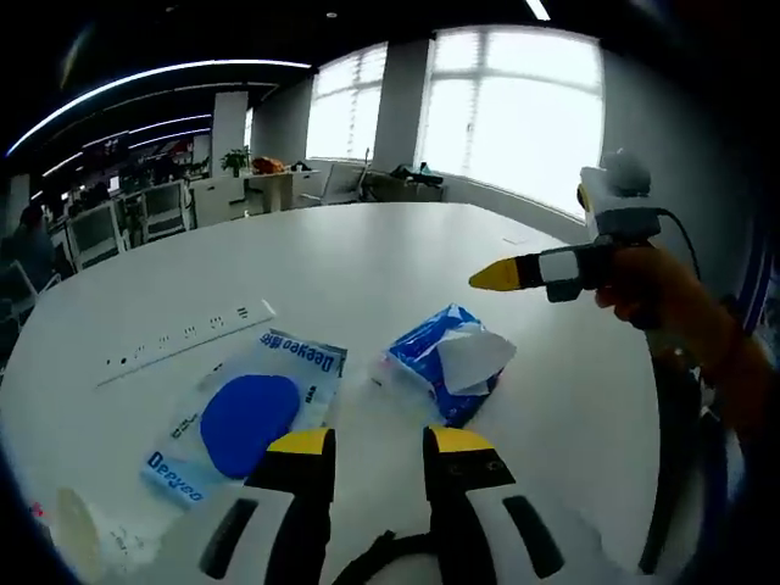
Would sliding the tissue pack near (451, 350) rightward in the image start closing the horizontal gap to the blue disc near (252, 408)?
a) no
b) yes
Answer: a
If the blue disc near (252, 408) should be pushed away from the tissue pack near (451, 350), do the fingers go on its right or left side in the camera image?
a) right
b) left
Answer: a
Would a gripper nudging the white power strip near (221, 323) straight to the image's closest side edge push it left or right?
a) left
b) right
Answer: a
